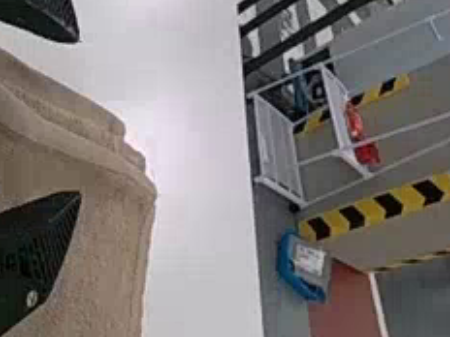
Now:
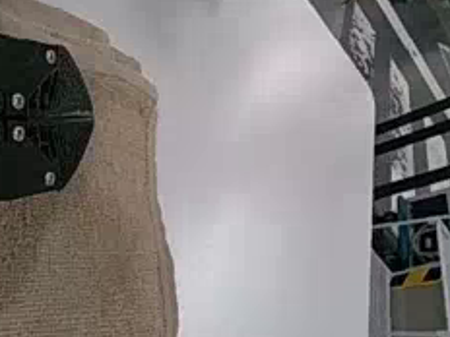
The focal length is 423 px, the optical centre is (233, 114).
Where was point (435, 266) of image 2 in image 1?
[326, 107]
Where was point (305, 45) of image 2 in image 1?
out of view
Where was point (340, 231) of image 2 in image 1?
[209, 20]
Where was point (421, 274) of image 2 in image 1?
[317, 117]
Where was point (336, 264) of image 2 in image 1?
[209, 42]
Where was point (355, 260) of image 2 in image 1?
[226, 42]
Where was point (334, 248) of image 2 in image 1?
[205, 31]
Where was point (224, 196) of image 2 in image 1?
out of view
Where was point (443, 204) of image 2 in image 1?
[326, 56]
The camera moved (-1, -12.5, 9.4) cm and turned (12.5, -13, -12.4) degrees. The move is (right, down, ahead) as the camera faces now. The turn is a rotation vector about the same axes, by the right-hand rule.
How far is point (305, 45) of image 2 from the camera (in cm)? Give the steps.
Match in image 1: out of view, so can't triangulate
Estimated depth ≈ 60.9 cm
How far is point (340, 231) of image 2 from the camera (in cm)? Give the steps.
Match in image 1: (209, 20)
Lens distortion: small
Corrected for the turn = (209, 20) rotated by (-12.5, 13, 12.4) degrees = (316, 120)
Disparity in y = 120 - 231 = -111 px
Pixels from centre = 120 - 114 = 6 px
Depth = (focal length · move down - pixels from centre · move ahead) / disparity = (423 · (-12.5) - 6 · 9.4) / (-111) = (-5287.5 - 56.4) / (-111) = -5343.9 / (-111) = 48.1 cm
